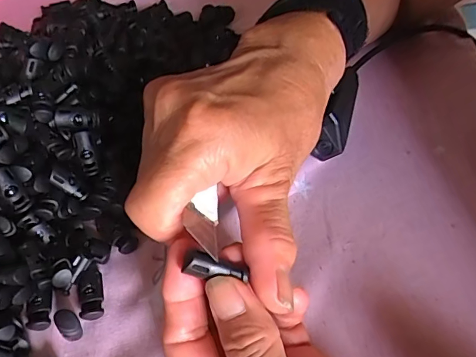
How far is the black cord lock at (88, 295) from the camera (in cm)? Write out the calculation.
Edge pixels: (91, 263), (94, 320)
Actual size ≈ 3.3 cm
Size in the image = √((94 - 91)² + (320 - 263)²) = 57 px
Focal length ≈ 430 px
Depth = focal length · actual size / size in the image = 430 · 3.3 / 57 = 24.9 cm
